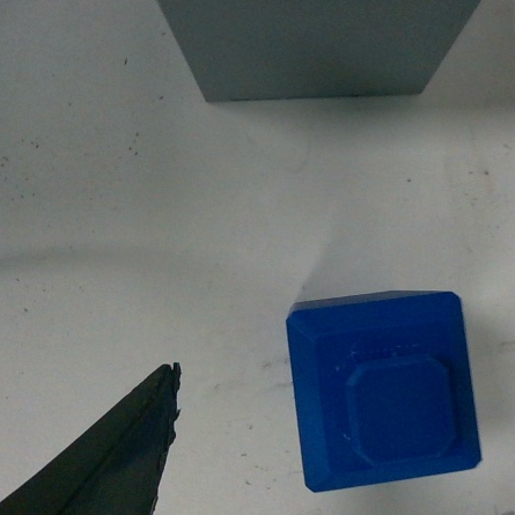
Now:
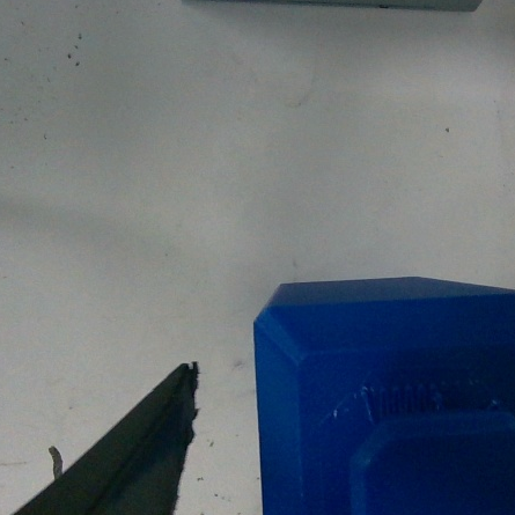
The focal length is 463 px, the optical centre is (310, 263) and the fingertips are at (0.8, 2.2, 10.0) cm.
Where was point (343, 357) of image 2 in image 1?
[341, 337]
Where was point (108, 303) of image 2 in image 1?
[167, 326]
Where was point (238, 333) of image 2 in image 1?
[266, 342]
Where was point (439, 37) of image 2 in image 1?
[397, 114]
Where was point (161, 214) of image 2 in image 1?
[202, 257]
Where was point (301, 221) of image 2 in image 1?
[306, 255]
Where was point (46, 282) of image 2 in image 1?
[121, 313]
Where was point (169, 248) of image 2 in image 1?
[210, 282]
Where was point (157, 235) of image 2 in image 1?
[201, 273]
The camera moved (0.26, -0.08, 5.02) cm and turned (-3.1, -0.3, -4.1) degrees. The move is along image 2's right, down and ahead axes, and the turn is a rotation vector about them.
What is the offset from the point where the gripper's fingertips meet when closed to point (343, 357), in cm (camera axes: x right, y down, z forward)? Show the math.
Match in image 1: (341, 337)
Lens distortion: small
Corrected for the turn = (341, 337) rotated by (3.1, 0.3, 4.1) degrees = (339, 314)
Disparity in y = 314 - 357 = -43 px
Pixels from centre = 314 - 263 = 51 px
Depth = (focal length × move down - pixels from centre × move ahead) / disparity = (463 × (-0.08) - 51 × 5.02) / (-43) = (-37.04 - 256.02) / (-43) = -293.06 / (-43) = 6.8 cm
Right of the camera = (x - centre x) × depth / focal length = (343 - 310) × 6.8 / 463 = 0.5 cm
Down from the camera = (y - centre y) × depth / focal length = (357 - 263) × 6.8 / 463 = 1.4 cm
Offset = (right, down, depth) - fingertips = (0.5, 1.4, 6.8) - (0.8, 2.2, 10.0) = (-0.3, -0.8, -3.2) cm
Between the fingers? no
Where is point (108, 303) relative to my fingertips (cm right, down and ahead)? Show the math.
Match in image 1: (167, 326)
Lens distortion: small
Corrected for the turn = (167, 326) rotated by (3.1, 0.3, 4.1) degrees = (167, 290)
Disparity in x = 167 - 108 = 59 px
Pixels from centre = 167 - 310 = -143 px
Depth = (focal length × move right - pixels from centre × move ahead) / disparity = (463 × 0.26 - (-143) × 5.02) / 59 = (120.38 - (-717.86)) / 59 = 838.24 / 59 = 14.2 cm
Right of the camera = (x - centre x) × depth / focal length = (108 - 310) × 14.2 / 463 = -6.2 cm
Down from the camera = (y - centre y) × depth / focal length = (303 - 263) × 14.2 / 463 = 1.2 cm
Offset = (right, down, depth) - fingertips = (-6.2, 1.2, 14.2) - (0.8, 2.2, 10.0) = (-7.0, -1.0, 4.2) cm
Between the fingers? no
